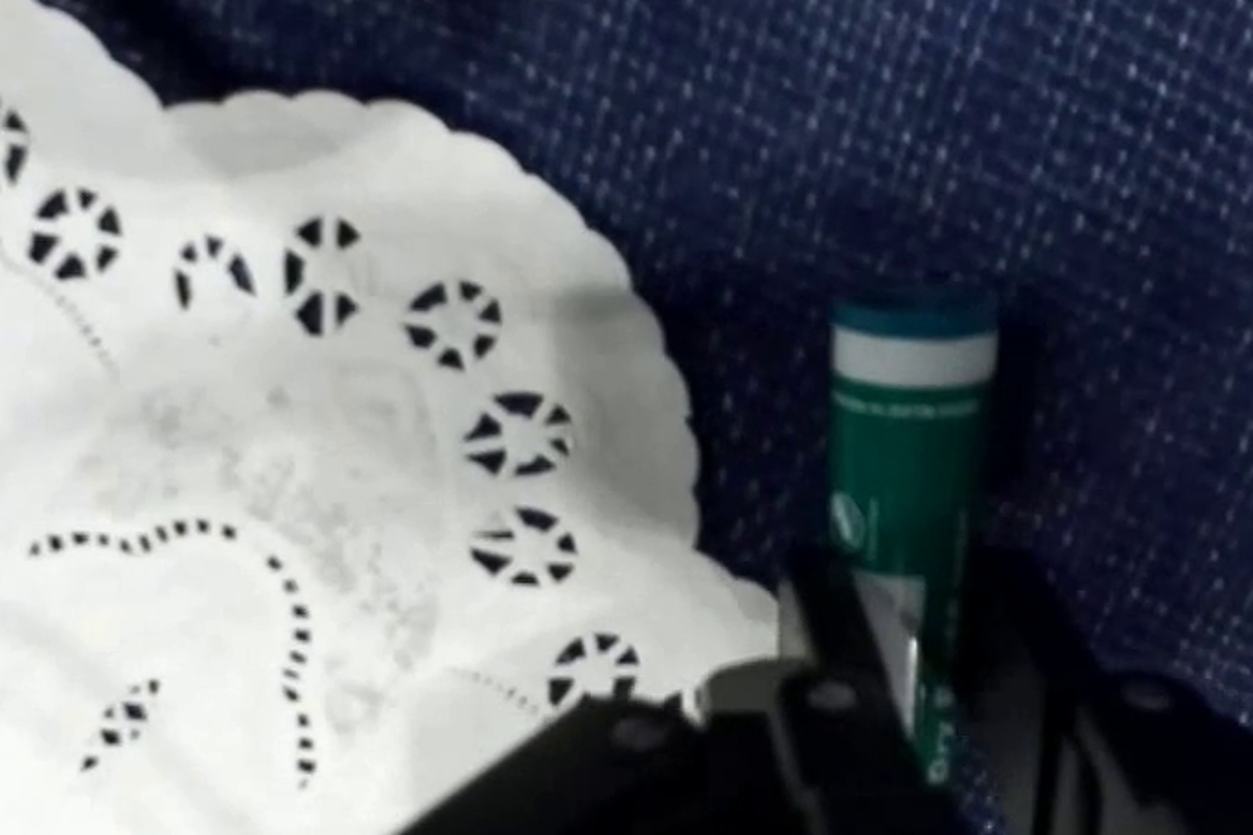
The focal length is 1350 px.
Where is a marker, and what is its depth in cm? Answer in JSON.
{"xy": [915, 343], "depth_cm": 14.6}
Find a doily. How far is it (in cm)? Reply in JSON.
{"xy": [146, 512], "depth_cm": 19.1}
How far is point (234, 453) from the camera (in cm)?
18.7
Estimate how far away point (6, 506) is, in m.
0.193
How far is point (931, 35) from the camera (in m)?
0.163
